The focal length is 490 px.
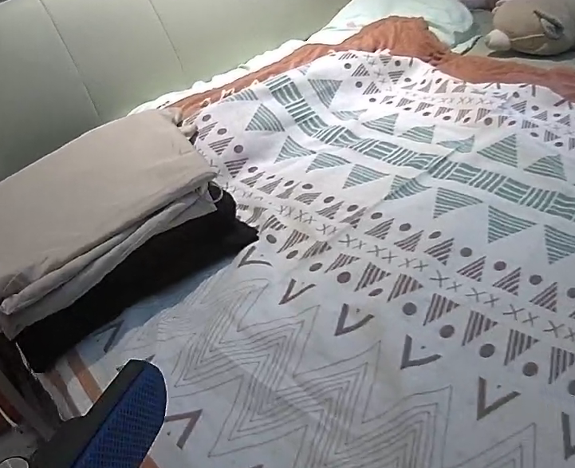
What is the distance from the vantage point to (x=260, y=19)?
122.9 cm

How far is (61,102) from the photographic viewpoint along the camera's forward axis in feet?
3.085

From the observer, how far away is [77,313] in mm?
549

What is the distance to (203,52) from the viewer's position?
3.703ft

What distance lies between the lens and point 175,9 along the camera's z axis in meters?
1.067

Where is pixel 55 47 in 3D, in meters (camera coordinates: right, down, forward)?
(-0.490, -0.374, 0.913)

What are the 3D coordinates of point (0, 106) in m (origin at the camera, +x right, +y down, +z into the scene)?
(-0.580, -0.245, 0.865)

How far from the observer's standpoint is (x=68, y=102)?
95.2 centimetres

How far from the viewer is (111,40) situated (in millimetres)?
984

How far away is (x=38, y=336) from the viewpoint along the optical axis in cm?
51.4

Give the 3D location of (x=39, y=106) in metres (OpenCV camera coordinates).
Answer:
(-0.510, -0.251, 0.914)

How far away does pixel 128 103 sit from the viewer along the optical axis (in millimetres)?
1030
